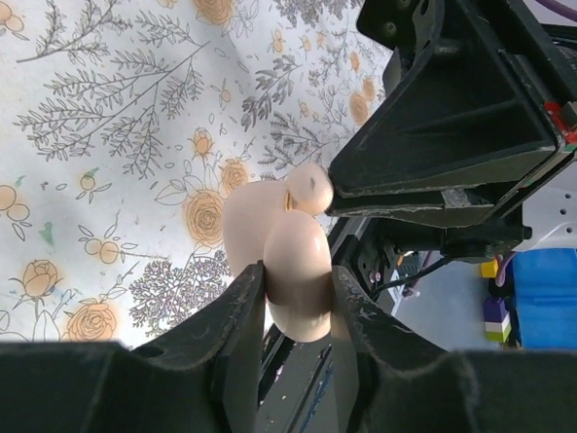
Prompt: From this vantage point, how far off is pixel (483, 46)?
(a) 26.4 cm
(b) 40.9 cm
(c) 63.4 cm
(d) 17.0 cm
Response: d

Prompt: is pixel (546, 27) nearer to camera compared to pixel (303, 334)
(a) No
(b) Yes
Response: a

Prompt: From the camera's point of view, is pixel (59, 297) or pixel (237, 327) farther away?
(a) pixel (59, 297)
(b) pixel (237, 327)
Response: a

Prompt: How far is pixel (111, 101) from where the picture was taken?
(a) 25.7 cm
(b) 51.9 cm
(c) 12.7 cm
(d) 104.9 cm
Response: a

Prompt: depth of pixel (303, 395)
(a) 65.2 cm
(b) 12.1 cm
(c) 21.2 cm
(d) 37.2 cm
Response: d

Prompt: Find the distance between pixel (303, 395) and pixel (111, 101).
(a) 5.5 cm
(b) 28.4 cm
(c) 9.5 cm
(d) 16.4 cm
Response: b

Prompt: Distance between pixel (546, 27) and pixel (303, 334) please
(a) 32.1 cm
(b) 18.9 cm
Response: b

